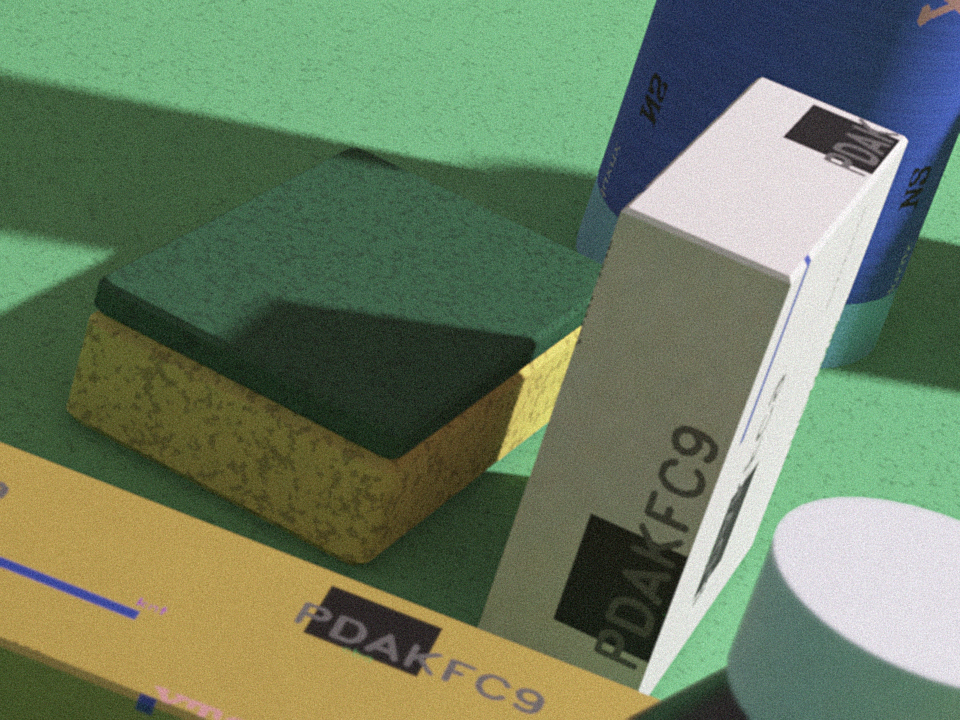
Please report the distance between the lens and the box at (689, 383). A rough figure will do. 0.46 metres
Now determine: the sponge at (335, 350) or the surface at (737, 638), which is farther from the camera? the sponge at (335, 350)
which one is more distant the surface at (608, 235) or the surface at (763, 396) the surface at (608, 235)
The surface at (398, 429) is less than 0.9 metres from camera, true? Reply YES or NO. YES
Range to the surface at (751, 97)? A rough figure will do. 0.50 metres
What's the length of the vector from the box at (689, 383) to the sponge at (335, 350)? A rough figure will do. 0.07 metres
